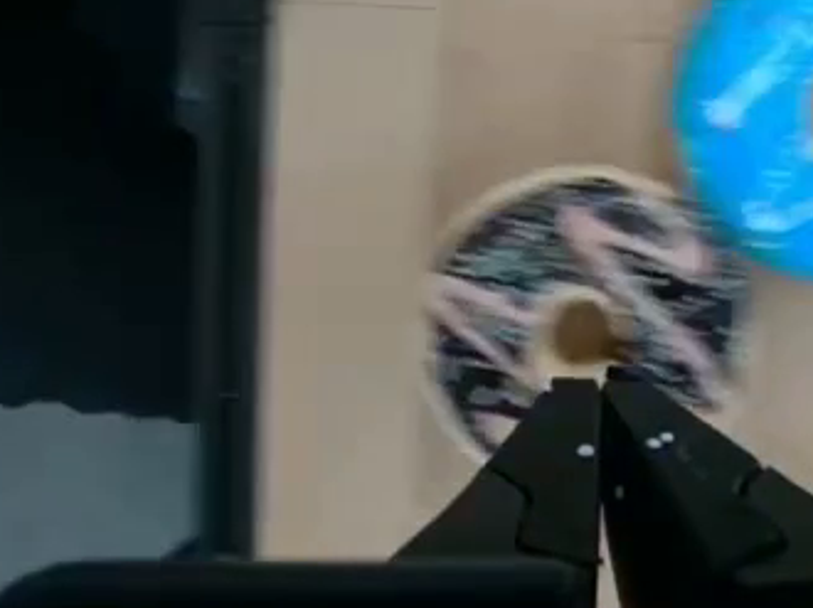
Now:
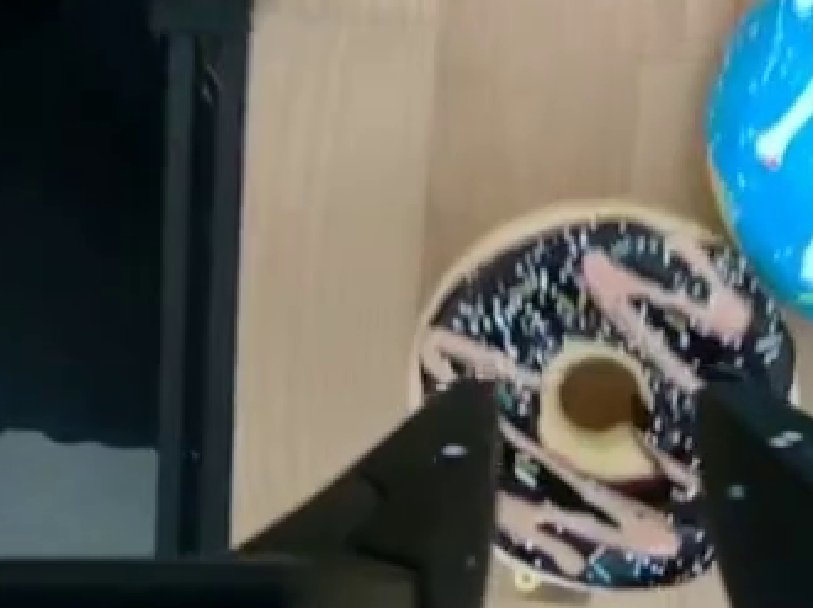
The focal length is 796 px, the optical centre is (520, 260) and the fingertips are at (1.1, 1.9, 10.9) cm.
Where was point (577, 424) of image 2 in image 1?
[566, 358]
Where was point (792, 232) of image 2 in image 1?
[748, 188]
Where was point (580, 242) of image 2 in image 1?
[564, 199]
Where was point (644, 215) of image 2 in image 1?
[619, 175]
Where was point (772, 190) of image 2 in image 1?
[729, 152]
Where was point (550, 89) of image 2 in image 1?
[538, 68]
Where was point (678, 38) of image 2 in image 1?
[647, 22]
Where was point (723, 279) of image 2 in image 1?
[688, 230]
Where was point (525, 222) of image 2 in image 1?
[517, 183]
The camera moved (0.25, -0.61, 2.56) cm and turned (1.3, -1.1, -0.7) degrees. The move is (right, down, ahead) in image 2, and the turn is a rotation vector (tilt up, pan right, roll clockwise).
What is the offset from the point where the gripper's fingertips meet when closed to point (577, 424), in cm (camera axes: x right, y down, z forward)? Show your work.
In image 1: (566, 358)
Lens distortion: small
Corrected for the turn = (566, 358) rotated by (-1.3, 1.1, 0.7) degrees = (580, 377)
Parallax in y = 377 - 424 = -47 px
Pixels from centre = 377 - 260 = 117 px
Depth = (focal length · move down - pixels from centre · move ahead) / parallax = (796 · (-0.61) - 117 · 2.56) / (-47) = (-485.56 - 299.52) / (-47) = -785.08 / (-47) = 16.7 cm
Right of the camera = (x - centre x) · depth / focal length = (577 - 520) · 16.7 / 796 = 1.2 cm
Down from the camera = (y - centre y) · depth / focal length = (424 - 260) · 16.7 / 796 = 3.4 cm
Offset = (right, down, depth) - fingertips = (1.2, 3.4, 16.7) - (1.1, 1.9, 10.9) = (0.1, 1.5, 5.8) cm
Between the fingers? no
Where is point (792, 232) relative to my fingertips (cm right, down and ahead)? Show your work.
In image 1: (748, 188)
Lens distortion: small
Corrected for the turn = (748, 188) rotated by (-1.3, 1.1, 0.7) degrees = (765, 209)
Parallax in x = 765 - 792 = -27 px
Pixels from centre = 765 - 520 = 245 px
Depth = (focal length · move right - pixels from centre · move ahead) / parallax = (796 · 0.25 - 245 · 2.56) / (-27) = (199 - 627.2) / (-27) = -428.2 / (-27) = 15.9 cm
Right of the camera = (x - centre x) · depth / focal length = (792 - 520) · 15.9 / 796 = 5.4 cm
Down from the camera = (y - centre y) · depth / focal length = (232 - 260) · 15.9 / 796 = -0.6 cm
Offset = (right, down, depth) - fingertips = (5.4, -0.6, 15.9) - (1.1, 1.9, 10.9) = (4.3, -2.5, 5.0) cm
Between the fingers? no
